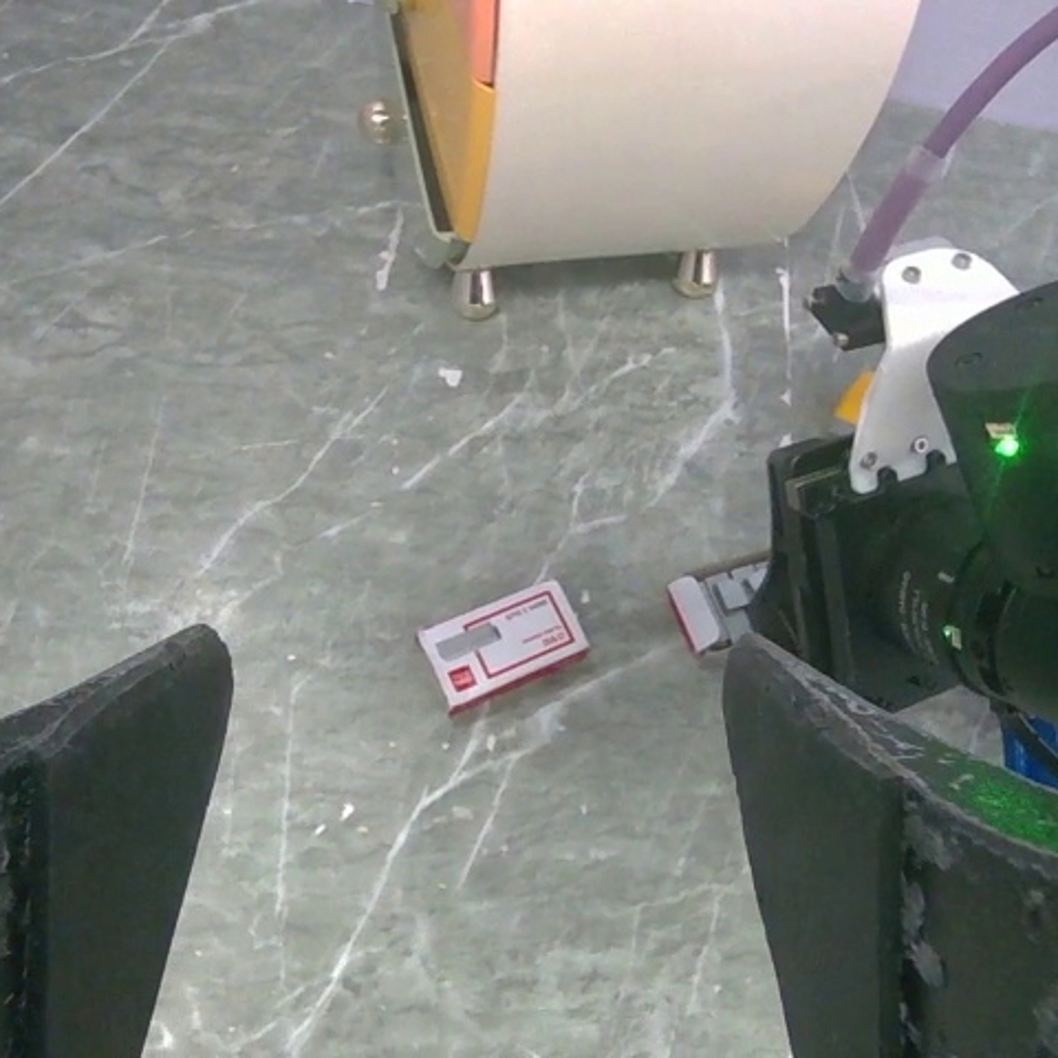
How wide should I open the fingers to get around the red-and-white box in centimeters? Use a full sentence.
The estimated width of the red-and-white box is 3.7 cm.
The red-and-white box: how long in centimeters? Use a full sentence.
Measured along its longest side, the red-and-white box is about 6.7 cm.
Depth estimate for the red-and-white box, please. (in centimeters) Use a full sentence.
From the lens, the red-and-white box is about 42.1 cm away.
